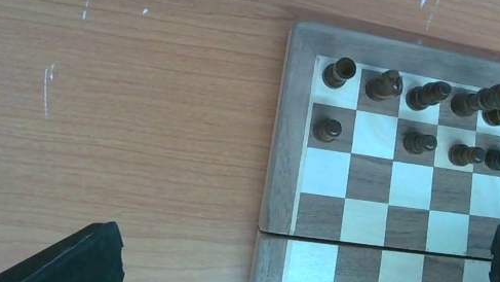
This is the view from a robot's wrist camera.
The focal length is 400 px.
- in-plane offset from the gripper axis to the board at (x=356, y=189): 0.034 m to the right; 0.094 m down
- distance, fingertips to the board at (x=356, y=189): 0.179 m
